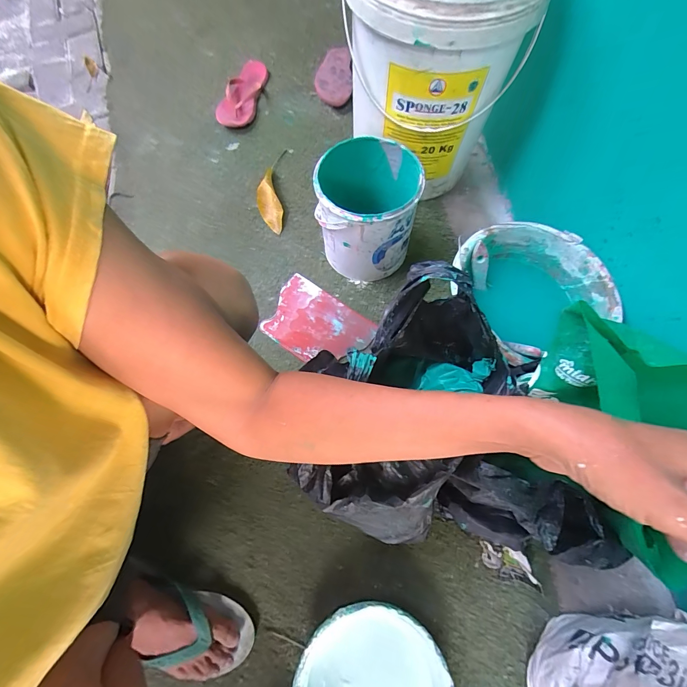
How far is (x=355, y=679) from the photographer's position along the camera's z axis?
454 mm

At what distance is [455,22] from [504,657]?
34.46 inches

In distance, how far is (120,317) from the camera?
206 mm

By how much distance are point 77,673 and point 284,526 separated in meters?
0.318

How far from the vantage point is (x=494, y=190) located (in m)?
0.781

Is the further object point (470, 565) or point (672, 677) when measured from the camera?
point (470, 565)

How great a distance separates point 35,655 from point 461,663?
0.540m

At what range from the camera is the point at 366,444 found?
0.864ft

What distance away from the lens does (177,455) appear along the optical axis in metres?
0.610

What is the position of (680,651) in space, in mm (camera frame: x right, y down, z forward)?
(299, 273, 302)

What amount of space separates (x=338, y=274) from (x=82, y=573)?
59.9 centimetres

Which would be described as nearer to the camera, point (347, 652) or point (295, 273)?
point (347, 652)

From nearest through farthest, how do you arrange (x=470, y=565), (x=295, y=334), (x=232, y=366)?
(x=232, y=366)
(x=470, y=565)
(x=295, y=334)

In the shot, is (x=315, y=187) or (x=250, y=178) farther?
(x=250, y=178)

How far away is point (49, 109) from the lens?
0.627 ft

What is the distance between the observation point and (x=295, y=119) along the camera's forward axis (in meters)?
0.876

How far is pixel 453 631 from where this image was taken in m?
0.502

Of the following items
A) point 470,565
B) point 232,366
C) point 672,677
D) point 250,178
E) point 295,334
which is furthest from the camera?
point 250,178

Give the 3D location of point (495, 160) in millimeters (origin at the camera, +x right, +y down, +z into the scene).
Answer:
(384, -462, 859)

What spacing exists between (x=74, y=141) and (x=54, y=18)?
154.1cm

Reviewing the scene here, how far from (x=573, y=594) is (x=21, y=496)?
2.290ft

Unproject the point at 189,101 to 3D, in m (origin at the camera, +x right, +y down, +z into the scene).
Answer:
(-0.420, -0.662, 0.932)

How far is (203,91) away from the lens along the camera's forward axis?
941mm
